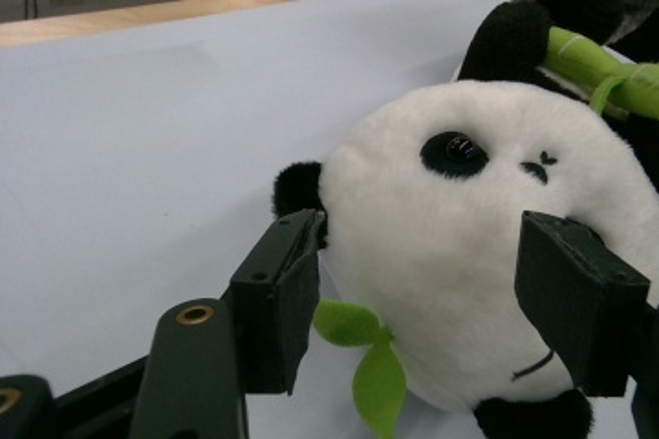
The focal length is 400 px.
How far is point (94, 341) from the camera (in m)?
0.158
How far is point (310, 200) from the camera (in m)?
0.150
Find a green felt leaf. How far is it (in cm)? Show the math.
Location: (379, 377)
Edge pixels: (354, 388), (405, 388)
Size in the image = 405 - 354 = 51 px
Real size ~ 1.9 cm
Distance = focal length * real size / size in the image = 400 * 1.9 / 51 = 14.9 cm
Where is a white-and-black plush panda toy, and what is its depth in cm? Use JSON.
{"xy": [486, 149], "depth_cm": 14.1}
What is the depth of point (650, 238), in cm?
13.3
